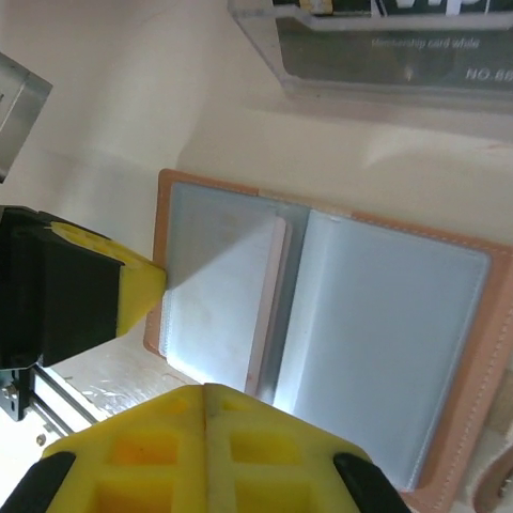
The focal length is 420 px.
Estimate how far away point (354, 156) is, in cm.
15.6
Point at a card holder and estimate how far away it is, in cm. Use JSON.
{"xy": [375, 325], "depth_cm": 15.1}
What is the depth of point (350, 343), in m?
0.158
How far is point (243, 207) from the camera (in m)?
0.182
